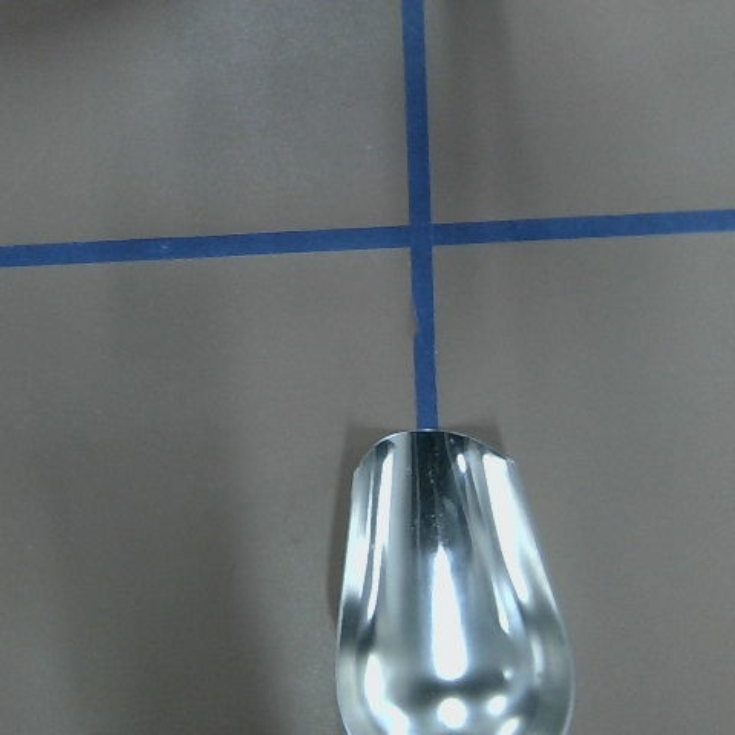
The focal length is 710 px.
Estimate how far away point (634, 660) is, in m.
0.326
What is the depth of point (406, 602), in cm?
30.6
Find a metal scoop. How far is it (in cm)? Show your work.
Pixel: (454, 646)
Edge pixels: (343, 582), (548, 582)
Apparent size = 548 − 343 = 205 px
Actual size ≈ 8.9 cm
Distance = focal length × actual size / apparent size = 710 × 8.9 / 205 = 30.8 cm
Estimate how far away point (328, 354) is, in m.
0.327
